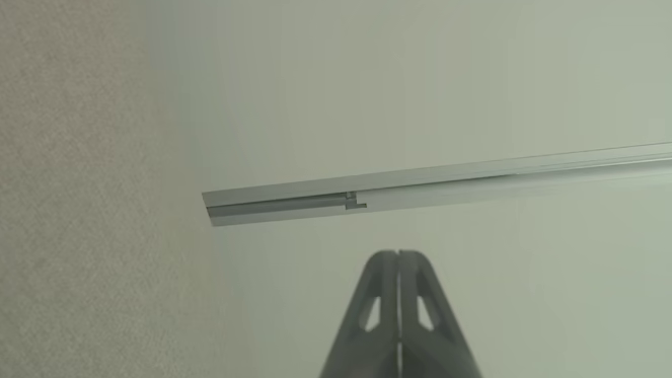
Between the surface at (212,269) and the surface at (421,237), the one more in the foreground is the surface at (212,269).
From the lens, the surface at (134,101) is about 32.9 centimeters away.
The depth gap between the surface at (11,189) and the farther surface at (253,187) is 57.3 centimeters.
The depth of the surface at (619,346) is 87.3 centimeters.
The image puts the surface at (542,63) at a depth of 67.3 centimeters.
